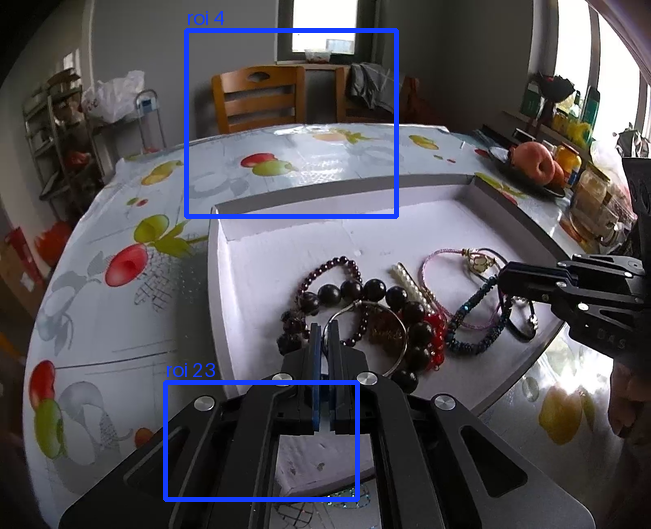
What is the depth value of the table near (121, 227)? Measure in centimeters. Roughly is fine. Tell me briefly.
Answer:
The depth is 22 centimeters.
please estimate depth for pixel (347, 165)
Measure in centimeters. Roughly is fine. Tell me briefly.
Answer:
Close to 33 centimeters.
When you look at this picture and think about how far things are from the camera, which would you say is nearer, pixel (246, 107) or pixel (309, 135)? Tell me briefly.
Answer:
It's pixel (309, 135).
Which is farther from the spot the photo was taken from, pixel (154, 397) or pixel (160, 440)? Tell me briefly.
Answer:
Pixel (154, 397) is deeper.
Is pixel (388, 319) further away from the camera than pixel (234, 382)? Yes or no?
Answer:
yes
